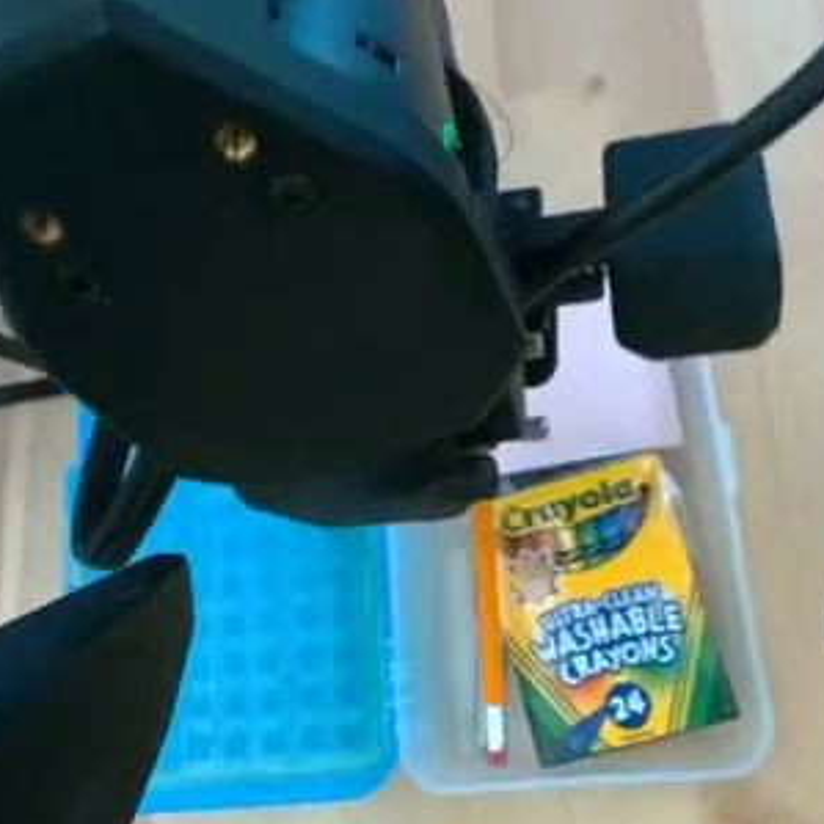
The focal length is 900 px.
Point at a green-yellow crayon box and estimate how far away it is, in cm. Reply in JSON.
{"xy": [607, 629], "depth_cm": 31.5}
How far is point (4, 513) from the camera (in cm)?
46.2
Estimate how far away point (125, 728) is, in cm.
9.0
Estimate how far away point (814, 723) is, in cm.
31.9
